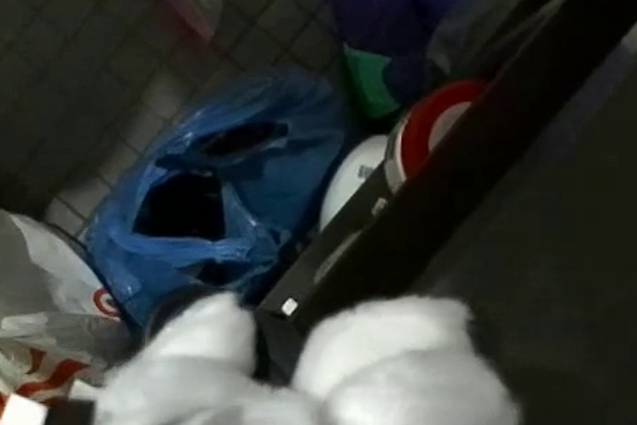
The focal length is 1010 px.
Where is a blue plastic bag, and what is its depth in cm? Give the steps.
Pixel: (204, 217)
Edges: (121, 306), (336, 91)
Apparent size = √((336 - 121)² + (306 - 91)²) = 304 px
True size ≈ 34.0 cm
Depth = focal length × true size / apparent size = 1010 × 34.0 / 304 = 113.0 cm
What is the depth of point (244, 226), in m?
1.043
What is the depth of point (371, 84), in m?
1.180
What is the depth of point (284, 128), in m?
0.970
